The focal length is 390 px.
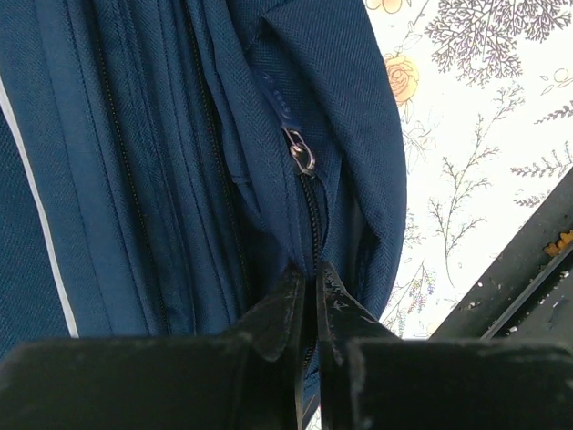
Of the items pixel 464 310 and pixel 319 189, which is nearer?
pixel 319 189

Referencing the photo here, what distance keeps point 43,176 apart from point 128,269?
55mm

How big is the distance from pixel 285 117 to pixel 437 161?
13.4 centimetres

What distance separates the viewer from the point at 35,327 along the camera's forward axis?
21.5 cm

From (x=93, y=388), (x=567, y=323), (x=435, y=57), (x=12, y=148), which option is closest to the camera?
(x=93, y=388)

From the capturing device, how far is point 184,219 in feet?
0.512

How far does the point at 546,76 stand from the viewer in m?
0.205

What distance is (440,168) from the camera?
233 mm

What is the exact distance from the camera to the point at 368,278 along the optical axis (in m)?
0.139

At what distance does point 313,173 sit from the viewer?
131 millimetres

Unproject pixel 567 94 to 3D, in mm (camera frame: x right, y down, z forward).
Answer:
(157, -68, 205)

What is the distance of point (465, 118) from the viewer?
0.222 metres

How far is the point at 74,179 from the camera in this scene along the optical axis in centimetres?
16.6

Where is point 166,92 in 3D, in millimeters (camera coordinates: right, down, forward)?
(-44, -45, 150)

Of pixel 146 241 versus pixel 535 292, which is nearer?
pixel 146 241

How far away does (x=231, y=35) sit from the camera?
5.44 inches

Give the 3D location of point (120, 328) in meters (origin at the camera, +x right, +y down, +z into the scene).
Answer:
(-0.072, 0.049, 0.175)

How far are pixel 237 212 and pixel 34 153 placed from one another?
91mm

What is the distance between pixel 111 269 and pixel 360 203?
0.349 ft

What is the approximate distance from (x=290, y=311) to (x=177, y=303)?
0.088 m

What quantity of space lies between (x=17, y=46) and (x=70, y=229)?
74 mm

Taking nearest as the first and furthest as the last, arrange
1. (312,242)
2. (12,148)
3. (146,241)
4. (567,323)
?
(312,242) → (146,241) → (12,148) → (567,323)
